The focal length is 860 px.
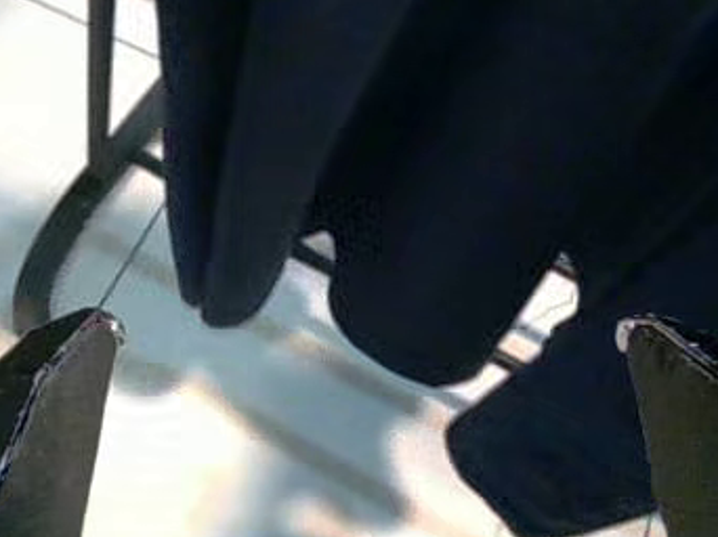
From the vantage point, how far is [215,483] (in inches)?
29.93

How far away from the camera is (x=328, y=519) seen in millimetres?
774

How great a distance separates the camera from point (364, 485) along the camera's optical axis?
0.799 m

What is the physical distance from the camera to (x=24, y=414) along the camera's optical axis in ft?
0.267

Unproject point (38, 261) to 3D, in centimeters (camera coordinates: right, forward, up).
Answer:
(-26.2, 69.0, 0.6)

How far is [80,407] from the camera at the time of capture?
0.318 ft

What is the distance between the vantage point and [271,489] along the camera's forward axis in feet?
2.532

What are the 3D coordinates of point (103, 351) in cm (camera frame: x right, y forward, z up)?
(-3.2, 10.5, -1.0)

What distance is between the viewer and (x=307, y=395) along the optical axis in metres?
0.822

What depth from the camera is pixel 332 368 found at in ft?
2.771

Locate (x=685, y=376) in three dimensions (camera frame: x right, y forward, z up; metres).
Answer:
(0.037, 0.101, -0.012)

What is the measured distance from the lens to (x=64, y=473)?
9.0 cm
